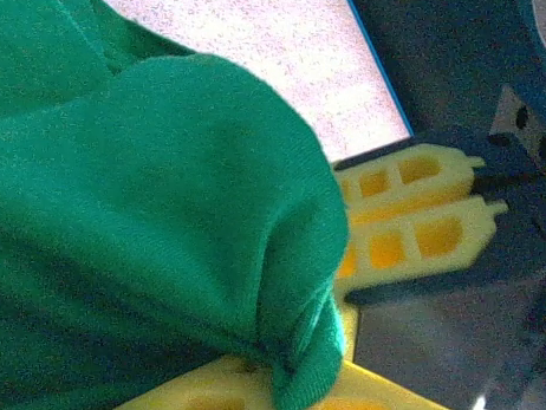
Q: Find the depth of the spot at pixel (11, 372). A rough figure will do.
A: Around 9 cm
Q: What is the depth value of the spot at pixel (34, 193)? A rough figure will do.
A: Around 9 cm
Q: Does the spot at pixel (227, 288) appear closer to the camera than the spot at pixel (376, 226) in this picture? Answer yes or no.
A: Yes
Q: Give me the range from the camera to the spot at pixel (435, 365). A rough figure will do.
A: Around 10 cm
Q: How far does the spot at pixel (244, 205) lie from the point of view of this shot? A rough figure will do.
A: Around 9 cm
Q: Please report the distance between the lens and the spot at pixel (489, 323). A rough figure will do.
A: Around 9 cm
